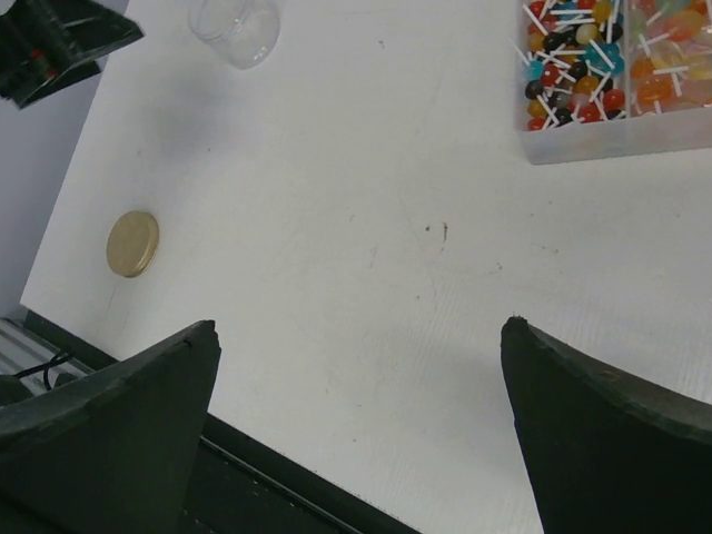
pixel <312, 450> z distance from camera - 16.6 inches.
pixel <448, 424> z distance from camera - 14.5 inches.
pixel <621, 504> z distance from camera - 3.1 inches.
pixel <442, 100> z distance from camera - 17.2 inches.
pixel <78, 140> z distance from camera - 28.8 inches.
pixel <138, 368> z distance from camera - 3.9 inches.
